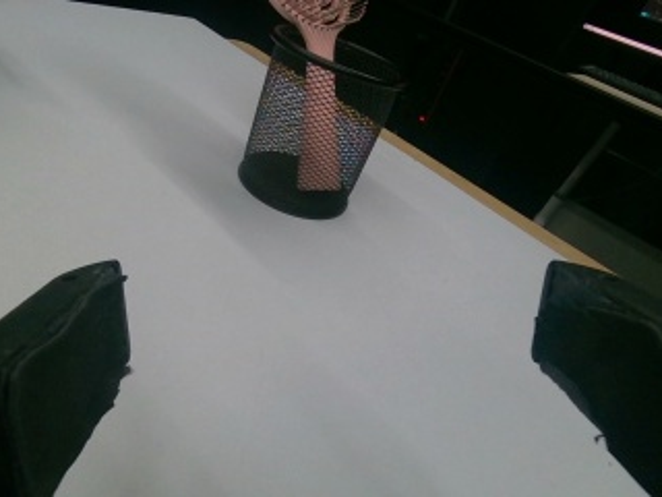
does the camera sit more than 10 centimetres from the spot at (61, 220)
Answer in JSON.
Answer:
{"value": true}
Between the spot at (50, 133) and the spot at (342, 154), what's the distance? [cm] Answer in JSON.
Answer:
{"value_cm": 18.5}
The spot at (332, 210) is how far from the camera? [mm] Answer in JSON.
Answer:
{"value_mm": 308}
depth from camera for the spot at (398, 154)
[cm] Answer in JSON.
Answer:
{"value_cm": 47.1}
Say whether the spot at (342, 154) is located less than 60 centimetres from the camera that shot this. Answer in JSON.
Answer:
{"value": true}
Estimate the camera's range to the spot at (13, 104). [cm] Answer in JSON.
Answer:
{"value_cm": 27.9}
